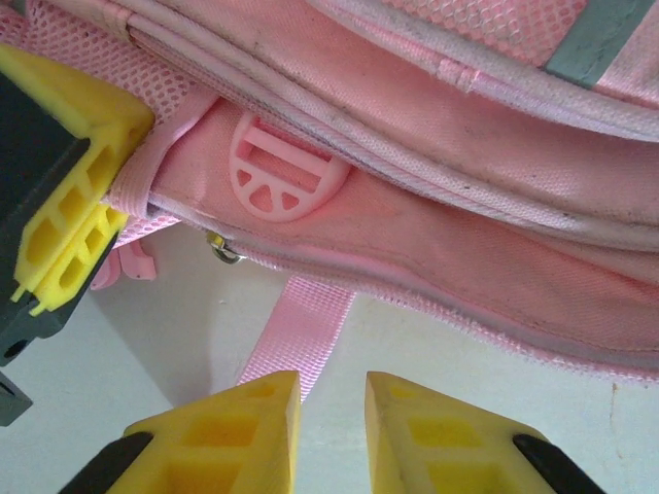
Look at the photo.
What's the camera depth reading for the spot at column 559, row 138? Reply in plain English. The camera is separated from the spot at column 559, row 138 by 9.0 cm.
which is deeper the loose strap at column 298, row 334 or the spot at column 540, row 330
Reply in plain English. Seen from the camera, of the loose strap at column 298, row 334 and the spot at column 540, row 330 the further one is the loose strap at column 298, row 334.
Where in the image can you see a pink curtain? I'd need a view that shows the pink curtain, and this one doesn't.
